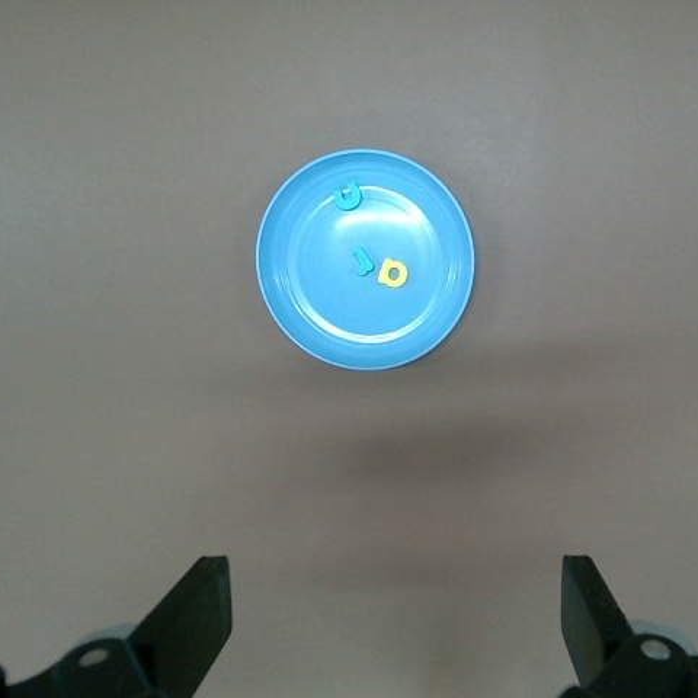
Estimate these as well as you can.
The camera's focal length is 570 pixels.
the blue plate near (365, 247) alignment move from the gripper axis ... left: 2.1 in, up: 5.1 in
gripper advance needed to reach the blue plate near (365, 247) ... 14.7 in
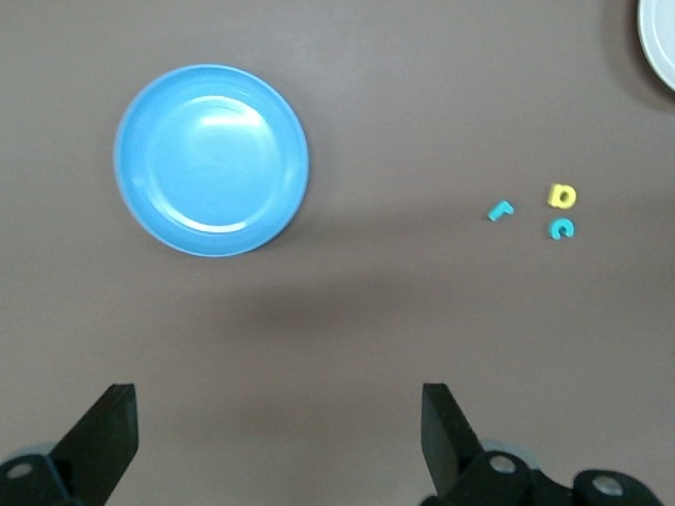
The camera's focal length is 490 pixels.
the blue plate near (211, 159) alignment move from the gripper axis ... left: 3.8 in, up: 3.4 in
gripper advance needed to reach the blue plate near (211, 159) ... 14.2 in
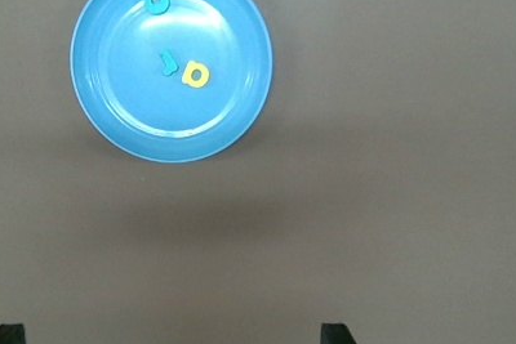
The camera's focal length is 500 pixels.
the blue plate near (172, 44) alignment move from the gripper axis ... left: 1.0 in, up: 5.3 in
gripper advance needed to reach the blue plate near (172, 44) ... 13.9 in
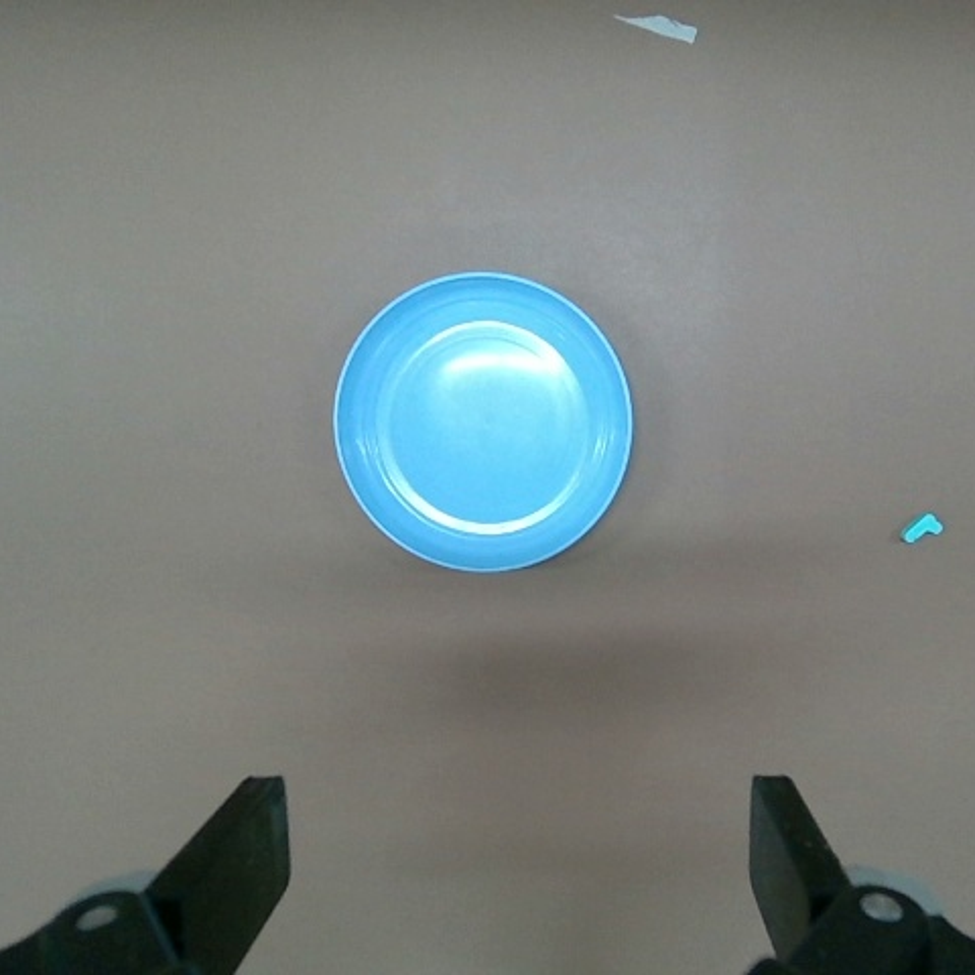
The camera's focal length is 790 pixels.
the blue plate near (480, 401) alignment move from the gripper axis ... left: 2.1 in, up: 3.7 in
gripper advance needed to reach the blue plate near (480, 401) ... 15.1 in
